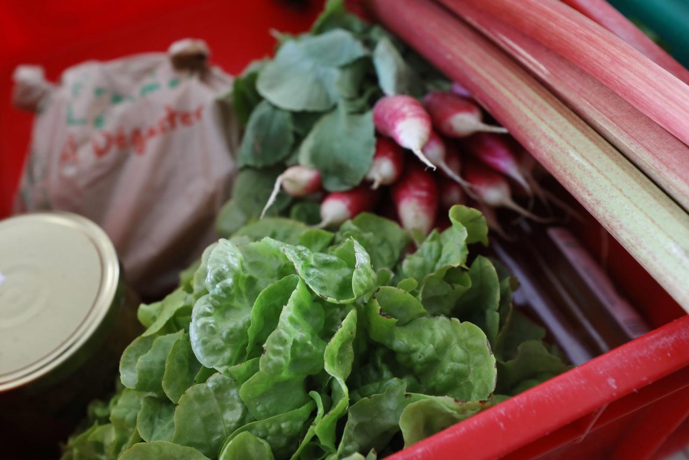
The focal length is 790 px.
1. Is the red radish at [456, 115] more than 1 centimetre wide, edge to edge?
yes
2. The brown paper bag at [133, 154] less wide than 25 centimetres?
yes
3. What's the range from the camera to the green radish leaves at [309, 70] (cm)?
approximately 46.8 centimetres
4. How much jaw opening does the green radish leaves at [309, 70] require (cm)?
approximately 6.3 centimetres
